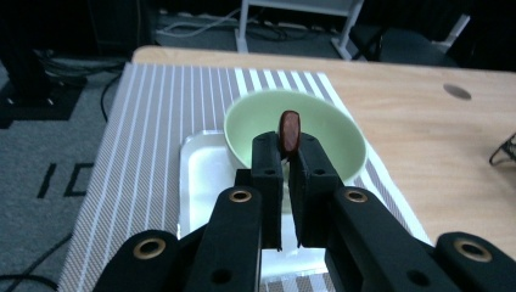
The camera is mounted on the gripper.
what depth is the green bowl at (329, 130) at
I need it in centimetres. 26.0 centimetres.
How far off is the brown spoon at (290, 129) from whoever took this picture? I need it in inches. 3.8 inches.
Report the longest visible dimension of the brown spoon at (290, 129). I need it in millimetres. 15 millimetres.
